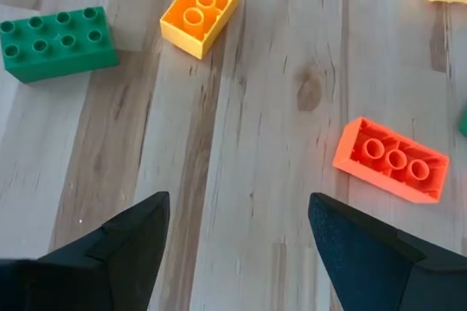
Tap the orange block near x=198, y=18 on its side farthest from the green block near x=57, y=43. Does it scoot right or left as the camera sees it?
left
Is the red block near x=390, y=160's center x pixel coordinate less than the green block near x=57, y=43's?
no
If the red block near x=390, y=160 rolls and bumps the orange block near x=198, y=18, does the orange block near x=198, y=18 get pushed right or left as the camera sees it?
left
